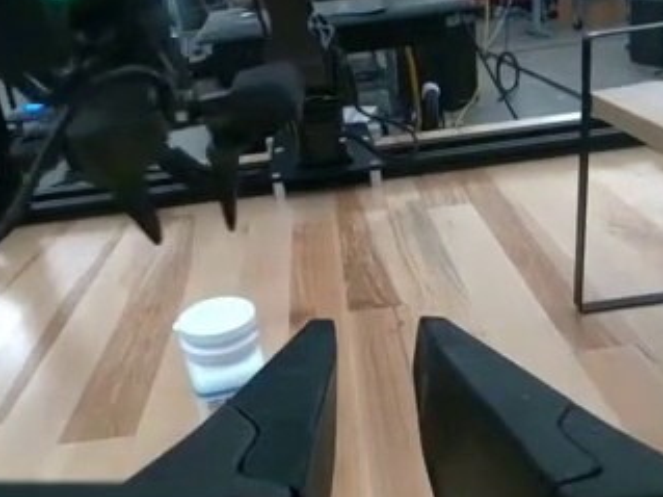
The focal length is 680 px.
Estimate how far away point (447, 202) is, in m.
0.658
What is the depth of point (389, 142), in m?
0.789
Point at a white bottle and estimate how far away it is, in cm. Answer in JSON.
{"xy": [215, 325], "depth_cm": 32.2}
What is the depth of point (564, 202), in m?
0.620
